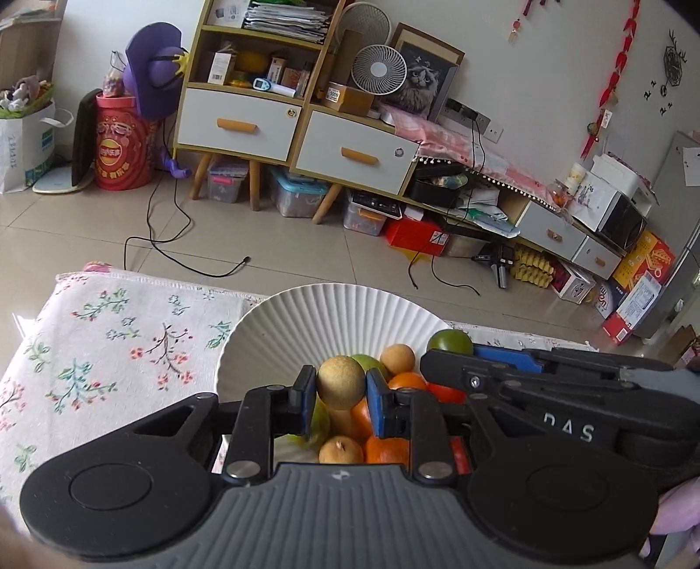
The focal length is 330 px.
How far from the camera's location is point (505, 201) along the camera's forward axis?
116.7 centimetres

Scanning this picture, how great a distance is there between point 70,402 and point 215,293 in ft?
0.501

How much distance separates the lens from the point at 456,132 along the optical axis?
3.434 ft

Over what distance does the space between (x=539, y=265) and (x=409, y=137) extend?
918 millimetres

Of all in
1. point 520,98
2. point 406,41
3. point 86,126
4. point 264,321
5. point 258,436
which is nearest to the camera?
point 258,436

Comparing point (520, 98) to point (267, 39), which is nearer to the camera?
point (267, 39)

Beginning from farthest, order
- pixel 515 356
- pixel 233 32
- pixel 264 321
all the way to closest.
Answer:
pixel 233 32 → pixel 264 321 → pixel 515 356

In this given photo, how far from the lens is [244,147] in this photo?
33.97 inches

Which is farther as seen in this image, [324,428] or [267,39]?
[267,39]

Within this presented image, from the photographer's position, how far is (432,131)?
933 millimetres

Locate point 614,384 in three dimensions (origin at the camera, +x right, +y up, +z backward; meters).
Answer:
(0.112, -0.035, -0.094)

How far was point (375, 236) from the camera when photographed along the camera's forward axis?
117.4 centimetres

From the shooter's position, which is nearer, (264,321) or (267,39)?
(264,321)

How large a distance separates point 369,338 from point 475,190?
1035 mm

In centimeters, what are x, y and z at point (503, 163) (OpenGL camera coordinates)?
(61.5, 51.1, -104.3)

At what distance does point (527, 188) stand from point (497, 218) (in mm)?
178

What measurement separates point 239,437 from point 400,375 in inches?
6.50

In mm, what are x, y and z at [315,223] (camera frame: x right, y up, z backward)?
(-87, 265, -1107)

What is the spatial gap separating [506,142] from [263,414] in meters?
1.512

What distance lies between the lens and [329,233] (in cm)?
109.0

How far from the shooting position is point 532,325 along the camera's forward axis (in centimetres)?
112.0

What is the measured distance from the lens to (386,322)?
26.6 cm

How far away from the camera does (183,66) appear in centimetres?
69.9
